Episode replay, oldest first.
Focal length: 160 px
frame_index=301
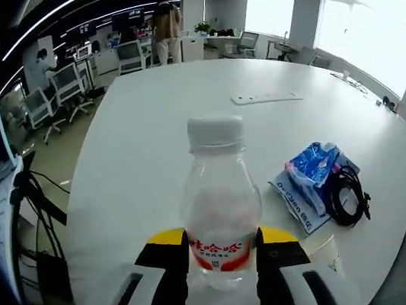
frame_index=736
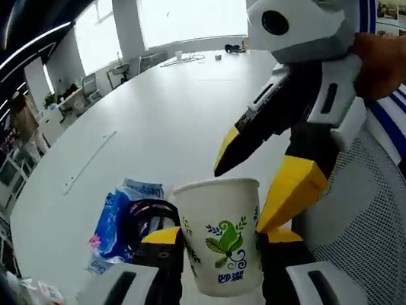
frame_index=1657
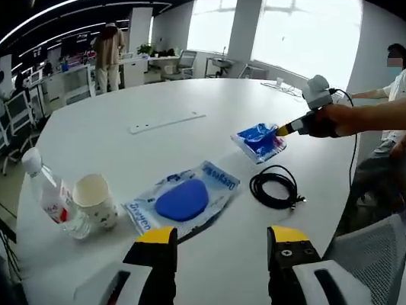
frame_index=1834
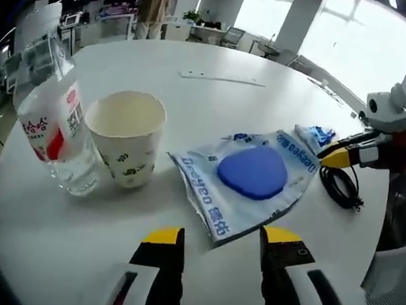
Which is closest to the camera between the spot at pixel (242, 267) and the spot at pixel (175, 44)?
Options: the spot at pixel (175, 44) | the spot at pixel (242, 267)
the spot at pixel (242, 267)

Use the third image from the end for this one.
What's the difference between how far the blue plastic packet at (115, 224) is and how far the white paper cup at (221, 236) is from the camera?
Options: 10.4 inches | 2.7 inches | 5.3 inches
5.3 inches

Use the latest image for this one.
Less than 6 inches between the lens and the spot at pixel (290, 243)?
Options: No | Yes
Yes

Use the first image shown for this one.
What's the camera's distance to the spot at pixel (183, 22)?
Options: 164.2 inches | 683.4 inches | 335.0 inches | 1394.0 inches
164.2 inches

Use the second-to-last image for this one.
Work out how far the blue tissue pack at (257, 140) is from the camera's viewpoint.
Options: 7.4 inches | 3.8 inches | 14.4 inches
14.4 inches

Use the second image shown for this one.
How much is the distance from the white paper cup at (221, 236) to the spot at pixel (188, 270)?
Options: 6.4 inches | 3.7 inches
6.4 inches

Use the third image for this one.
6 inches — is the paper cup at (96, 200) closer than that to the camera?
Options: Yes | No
No

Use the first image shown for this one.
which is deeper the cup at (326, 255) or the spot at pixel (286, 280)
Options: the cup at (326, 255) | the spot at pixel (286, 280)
the cup at (326, 255)

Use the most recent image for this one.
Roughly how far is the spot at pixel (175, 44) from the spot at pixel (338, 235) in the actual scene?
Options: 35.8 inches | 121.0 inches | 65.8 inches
35.8 inches

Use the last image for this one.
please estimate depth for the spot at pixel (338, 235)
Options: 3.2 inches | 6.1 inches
6.1 inches

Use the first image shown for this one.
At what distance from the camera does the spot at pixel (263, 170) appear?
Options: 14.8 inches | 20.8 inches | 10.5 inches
10.5 inches

